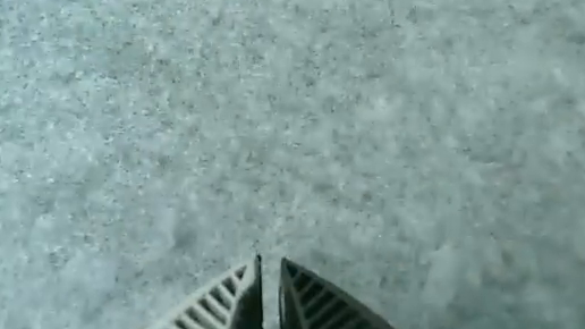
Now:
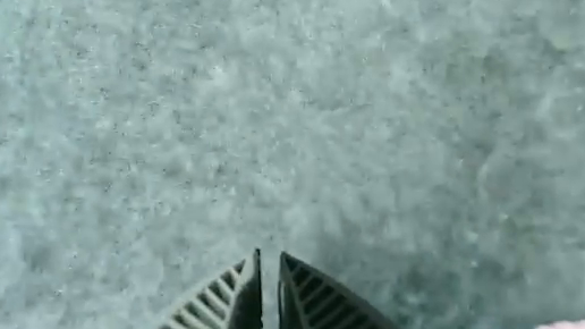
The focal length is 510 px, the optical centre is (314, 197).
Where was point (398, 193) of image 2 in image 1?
[540, 258]
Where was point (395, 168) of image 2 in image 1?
[540, 233]
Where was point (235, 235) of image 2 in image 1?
[373, 261]
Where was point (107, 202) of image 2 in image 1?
[259, 202]
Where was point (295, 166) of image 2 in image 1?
[441, 208]
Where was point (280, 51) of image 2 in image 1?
[444, 97]
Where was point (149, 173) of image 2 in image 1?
[302, 184]
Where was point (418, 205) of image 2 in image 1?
[559, 276]
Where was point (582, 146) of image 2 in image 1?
out of view
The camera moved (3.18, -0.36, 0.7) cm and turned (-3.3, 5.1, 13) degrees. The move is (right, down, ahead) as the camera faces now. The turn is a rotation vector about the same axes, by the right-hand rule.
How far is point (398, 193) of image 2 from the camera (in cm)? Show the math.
Same point in image 1: (540, 258)
Lens distortion: small
Without the rotation = (540, 258) rotated by (3.3, -5.1, -13) degrees = (492, 182)
Shift in x = 492 - 398 = 94 px
Pixels from centre = 492 - 314 = 178 px
Depth = (focal length · move right - pixels from centre · move ahead) / shift = (510 · 3.18 - 178 · 0.7) / 94 = (1621.8 - 124.6) / 94 = 1497.2 / 94 = 15.9 cm
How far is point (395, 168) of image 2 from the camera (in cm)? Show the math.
Same point in image 1: (540, 233)
Lens distortion: small
Without the rotation = (540, 233) rotated by (3.3, -5.1, -13) degrees = (487, 158)
Shift in x = 487 - 395 = 92 px
Pixels from centre = 487 - 314 = 173 px
Depth = (focal length · move right - pixels from centre · move ahead) / shift = (510 · 3.18 - 173 · 0.7) / 92 = (1621.8 - 121.1) / 92 = 1500.7 / 92 = 16.3 cm
